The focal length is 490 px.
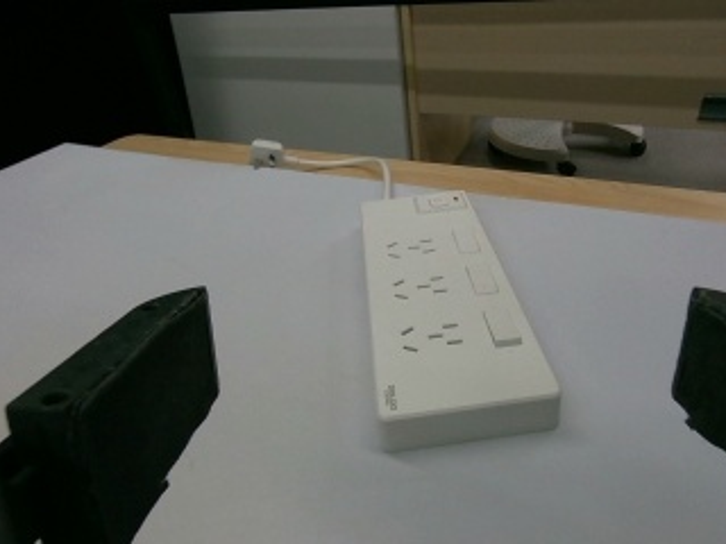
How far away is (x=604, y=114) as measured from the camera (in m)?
1.303

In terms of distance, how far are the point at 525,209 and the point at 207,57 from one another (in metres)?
1.657

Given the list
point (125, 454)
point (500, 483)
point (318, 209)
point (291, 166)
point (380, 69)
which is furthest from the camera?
point (380, 69)

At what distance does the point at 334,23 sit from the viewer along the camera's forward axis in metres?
1.491

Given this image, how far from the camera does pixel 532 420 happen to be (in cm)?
22.6

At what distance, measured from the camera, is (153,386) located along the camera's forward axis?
74 mm

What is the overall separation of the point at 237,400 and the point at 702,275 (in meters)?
0.298

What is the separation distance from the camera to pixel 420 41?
1.430m

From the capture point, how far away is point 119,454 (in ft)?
0.218

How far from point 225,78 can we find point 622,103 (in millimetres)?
1291

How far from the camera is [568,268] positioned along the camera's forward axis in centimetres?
33.0

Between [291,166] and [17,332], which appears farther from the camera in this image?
[291,166]

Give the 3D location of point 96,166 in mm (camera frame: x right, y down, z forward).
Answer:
(-318, -126, 612)

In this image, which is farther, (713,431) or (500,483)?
(500,483)

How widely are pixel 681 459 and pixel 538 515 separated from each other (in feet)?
0.235

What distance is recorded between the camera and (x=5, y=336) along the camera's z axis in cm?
34.9

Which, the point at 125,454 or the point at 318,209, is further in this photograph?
the point at 318,209

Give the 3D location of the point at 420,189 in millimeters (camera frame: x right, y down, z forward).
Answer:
(54, -76, 451)

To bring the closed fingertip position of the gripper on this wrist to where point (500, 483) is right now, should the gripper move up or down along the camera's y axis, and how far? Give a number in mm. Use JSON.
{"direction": "down", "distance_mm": 87}

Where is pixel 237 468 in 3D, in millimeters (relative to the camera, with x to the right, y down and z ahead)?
(-59, 93, 238)

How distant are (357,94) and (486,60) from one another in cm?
42.1

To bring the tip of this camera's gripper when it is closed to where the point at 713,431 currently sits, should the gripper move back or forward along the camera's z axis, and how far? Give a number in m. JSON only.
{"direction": "back", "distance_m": 0.031}

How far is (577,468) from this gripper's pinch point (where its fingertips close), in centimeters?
15.1

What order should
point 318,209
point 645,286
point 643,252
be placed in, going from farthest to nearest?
point 318,209 > point 643,252 > point 645,286

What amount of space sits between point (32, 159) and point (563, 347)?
0.690 metres

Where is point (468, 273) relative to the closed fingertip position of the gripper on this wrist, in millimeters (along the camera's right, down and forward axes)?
(48, -6, 189)

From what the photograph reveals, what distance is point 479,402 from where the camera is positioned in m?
0.222
